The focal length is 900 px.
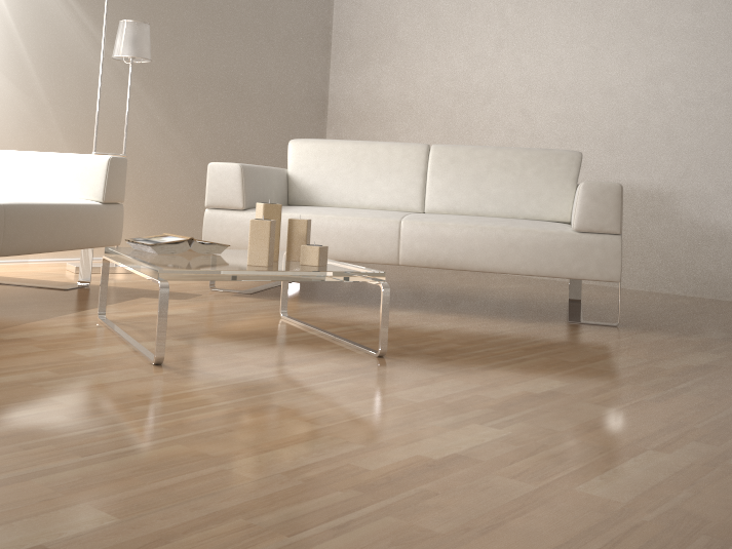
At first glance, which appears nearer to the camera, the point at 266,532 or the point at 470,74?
the point at 266,532

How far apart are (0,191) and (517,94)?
3301 millimetres

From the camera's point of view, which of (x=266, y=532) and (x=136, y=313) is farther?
(x=136, y=313)

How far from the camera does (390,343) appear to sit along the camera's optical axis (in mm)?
3040

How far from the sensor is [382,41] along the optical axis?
6.42 m

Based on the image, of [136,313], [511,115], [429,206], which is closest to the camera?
[136,313]

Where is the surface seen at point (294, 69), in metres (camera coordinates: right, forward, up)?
(-0.52, 6.42, 1.48)

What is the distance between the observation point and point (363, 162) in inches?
175

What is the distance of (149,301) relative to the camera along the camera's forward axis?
12.1ft

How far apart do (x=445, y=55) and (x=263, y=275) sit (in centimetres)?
391

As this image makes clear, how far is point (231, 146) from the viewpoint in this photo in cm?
602

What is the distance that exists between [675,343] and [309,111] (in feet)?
12.5

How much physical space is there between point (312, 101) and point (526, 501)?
533 centimetres

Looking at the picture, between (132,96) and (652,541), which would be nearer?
(652,541)

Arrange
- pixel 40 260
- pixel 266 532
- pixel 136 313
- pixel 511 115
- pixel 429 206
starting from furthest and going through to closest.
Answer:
pixel 511 115, pixel 40 260, pixel 429 206, pixel 136 313, pixel 266 532

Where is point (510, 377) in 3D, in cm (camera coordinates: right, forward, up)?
(40, 261, -28)

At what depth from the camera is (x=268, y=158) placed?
20.7 ft

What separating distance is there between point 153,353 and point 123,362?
16 centimetres

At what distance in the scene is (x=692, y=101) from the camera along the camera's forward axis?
16.8 ft

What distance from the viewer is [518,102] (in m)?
5.78

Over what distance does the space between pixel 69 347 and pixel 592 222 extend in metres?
2.04

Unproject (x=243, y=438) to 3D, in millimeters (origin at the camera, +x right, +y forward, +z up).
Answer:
(-239, 1838, -313)

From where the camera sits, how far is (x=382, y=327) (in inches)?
108
